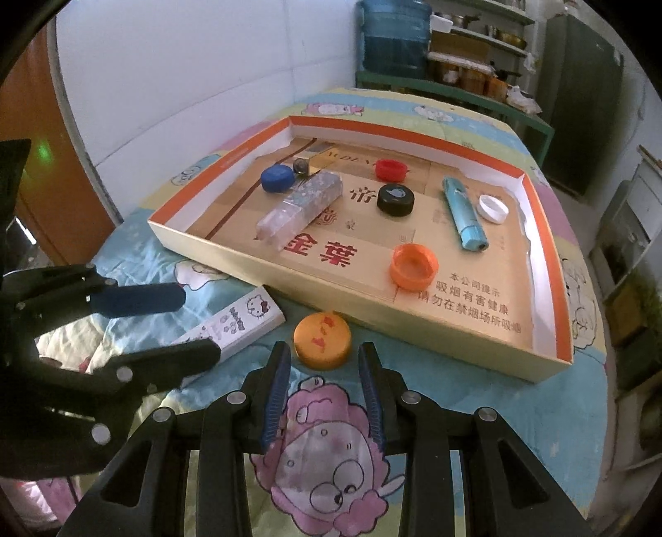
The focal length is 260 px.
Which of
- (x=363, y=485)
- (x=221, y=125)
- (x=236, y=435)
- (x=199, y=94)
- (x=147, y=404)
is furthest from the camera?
(x=221, y=125)

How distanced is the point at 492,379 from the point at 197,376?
16.7 cm

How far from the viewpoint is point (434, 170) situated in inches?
9.39

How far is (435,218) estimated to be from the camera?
18.8cm

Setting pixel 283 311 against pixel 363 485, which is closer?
pixel 363 485

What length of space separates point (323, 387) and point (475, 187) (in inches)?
9.65

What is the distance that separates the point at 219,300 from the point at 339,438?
0.350ft

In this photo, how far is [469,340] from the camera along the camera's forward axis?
10.6 cm

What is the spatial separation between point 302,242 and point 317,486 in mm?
152

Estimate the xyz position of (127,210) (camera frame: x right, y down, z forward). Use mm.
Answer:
(-234, -86, 224)

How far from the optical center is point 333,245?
0.579 feet

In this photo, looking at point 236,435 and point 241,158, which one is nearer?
point 236,435

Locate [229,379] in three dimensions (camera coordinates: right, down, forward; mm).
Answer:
(-52, 52, 125)

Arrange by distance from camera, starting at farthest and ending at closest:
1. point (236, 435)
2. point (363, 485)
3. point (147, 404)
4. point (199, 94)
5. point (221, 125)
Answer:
point (221, 125), point (199, 94), point (147, 404), point (363, 485), point (236, 435)

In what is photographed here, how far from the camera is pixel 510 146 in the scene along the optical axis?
1.096 feet

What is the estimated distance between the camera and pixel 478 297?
0.485 feet

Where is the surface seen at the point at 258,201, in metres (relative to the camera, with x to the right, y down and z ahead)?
(-0.058, -0.071, 0.208)

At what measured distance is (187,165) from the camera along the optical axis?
28.6cm

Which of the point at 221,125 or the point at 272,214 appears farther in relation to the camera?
the point at 221,125

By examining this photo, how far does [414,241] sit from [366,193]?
0.06 metres

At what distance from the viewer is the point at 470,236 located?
0.535ft

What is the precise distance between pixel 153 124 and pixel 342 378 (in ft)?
1.09

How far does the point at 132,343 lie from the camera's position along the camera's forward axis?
5.28 inches
